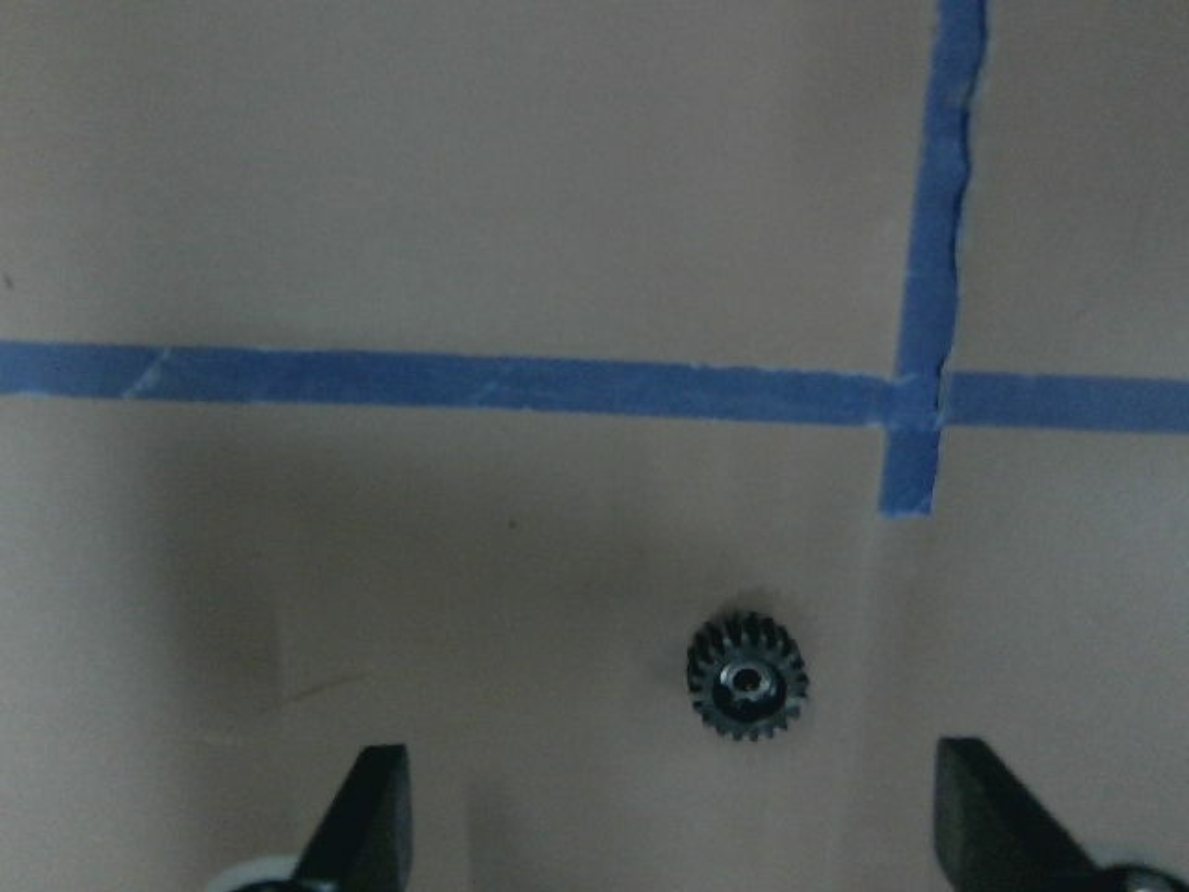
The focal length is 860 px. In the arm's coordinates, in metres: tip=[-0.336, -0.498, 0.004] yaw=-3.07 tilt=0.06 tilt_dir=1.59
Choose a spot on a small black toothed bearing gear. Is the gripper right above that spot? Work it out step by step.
Small black toothed bearing gear: at (749, 682)
Where the gripper would land: (662, 731)
Offset right in the picture ~ 0.016 m
Offset up in the picture ~ 0.013 m
Picture right, in the arm's axes = (cos(yaw), sin(yaw)) = (cos(-3.07), sin(-3.07)) = (-0.997, -0.072)
Picture up, in the arm's axes = (-sin(yaw), cos(yaw)) = (0.072, -0.997)
Move = offset right * picture right + offset up * picture up = 0.016 * (-0.997, -0.072) + 0.013 * (0.072, -0.997) = (-0.015, -0.014) m
Target = tip + move = (-0.336, -0.498) + (-0.015, -0.014) = (-0.351, -0.512) m
Length of the move = sqrt((-0.015)**2 + (-0.014)**2) = 0.021 m
Lined up (within 0.02 m)? 0.021 >= 0.02, so no
